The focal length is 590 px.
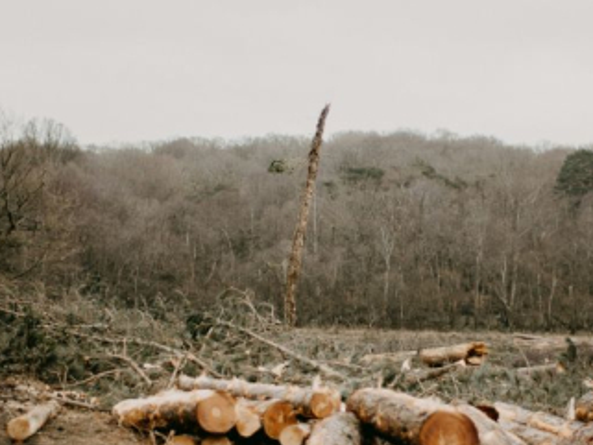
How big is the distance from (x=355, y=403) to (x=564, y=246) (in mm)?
32137

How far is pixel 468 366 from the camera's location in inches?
360

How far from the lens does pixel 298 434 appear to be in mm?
4919

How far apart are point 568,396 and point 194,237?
31.2 m

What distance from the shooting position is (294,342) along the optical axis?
939cm

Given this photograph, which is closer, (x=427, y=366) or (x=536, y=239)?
(x=427, y=366)

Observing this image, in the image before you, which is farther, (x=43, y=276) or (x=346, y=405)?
(x=43, y=276)

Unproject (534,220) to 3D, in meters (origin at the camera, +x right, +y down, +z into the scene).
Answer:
(15.73, -0.08, 37.14)

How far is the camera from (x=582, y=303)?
2757cm

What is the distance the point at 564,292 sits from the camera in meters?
29.3

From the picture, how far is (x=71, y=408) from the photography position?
6290mm

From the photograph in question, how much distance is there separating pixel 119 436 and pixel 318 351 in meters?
4.05

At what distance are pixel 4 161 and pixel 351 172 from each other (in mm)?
32646

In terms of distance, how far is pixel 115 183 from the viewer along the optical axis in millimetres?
42563

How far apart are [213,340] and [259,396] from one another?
2.96 meters

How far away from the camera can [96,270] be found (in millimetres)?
30719

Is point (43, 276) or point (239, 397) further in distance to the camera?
point (43, 276)

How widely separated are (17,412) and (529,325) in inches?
968

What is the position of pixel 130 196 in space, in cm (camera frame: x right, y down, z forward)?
(-1099, -165, 4106)

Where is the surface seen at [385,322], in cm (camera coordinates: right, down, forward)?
(432, 481, 2759)

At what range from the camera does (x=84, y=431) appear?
5.62 m

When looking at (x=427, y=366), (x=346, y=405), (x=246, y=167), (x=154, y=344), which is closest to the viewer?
(x=346, y=405)

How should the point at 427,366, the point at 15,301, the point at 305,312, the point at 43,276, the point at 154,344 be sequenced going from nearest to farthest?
the point at 154,344 → the point at 15,301 → the point at 427,366 → the point at 43,276 → the point at 305,312
